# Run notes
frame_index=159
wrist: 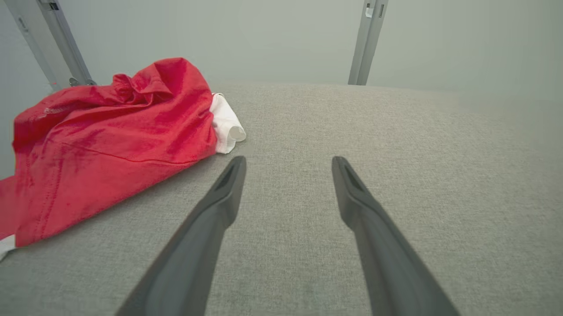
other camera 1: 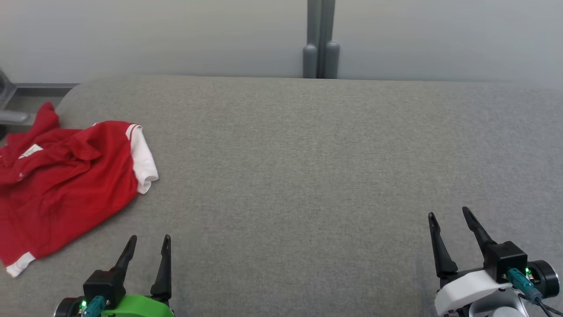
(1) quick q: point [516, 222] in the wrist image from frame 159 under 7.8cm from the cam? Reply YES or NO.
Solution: NO
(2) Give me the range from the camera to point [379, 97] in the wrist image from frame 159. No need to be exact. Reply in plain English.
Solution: About 40cm.
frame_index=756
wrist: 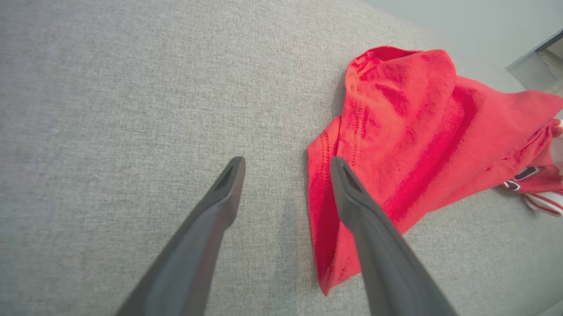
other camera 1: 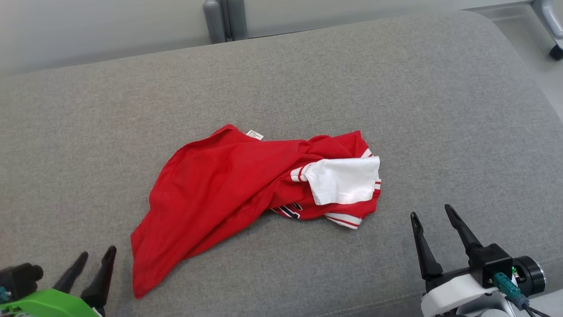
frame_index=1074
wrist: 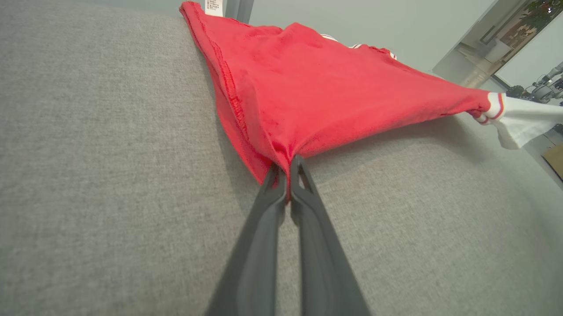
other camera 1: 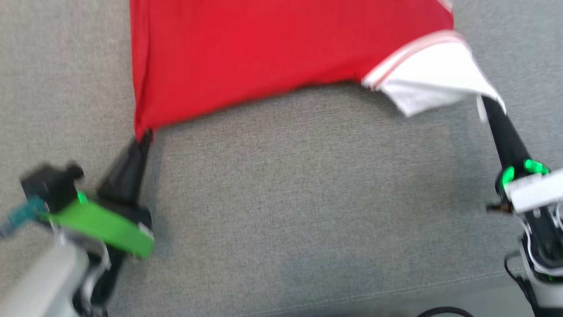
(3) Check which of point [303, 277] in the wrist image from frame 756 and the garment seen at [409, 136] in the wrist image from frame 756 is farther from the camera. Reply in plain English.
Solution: The garment seen at [409, 136] in the wrist image from frame 756, by depth.
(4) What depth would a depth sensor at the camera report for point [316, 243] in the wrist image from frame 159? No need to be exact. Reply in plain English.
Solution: Maybe 18cm.
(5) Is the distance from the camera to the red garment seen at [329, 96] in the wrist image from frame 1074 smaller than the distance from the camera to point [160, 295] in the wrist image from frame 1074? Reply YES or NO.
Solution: NO
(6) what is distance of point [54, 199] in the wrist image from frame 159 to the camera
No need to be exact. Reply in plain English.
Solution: I'd estimate 17cm.
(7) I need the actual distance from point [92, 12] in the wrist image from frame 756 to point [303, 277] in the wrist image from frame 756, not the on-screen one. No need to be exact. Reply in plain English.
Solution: Around 24cm, point to point.
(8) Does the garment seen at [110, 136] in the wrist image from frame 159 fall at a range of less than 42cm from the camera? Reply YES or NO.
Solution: YES
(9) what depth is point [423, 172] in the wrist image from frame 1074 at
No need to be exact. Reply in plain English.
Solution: 21cm.
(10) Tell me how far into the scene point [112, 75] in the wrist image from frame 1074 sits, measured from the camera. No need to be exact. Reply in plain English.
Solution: Close to 15cm.
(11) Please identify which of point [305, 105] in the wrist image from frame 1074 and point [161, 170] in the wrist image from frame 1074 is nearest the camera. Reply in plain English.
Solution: Pretty sure it's point [161, 170] in the wrist image from frame 1074.
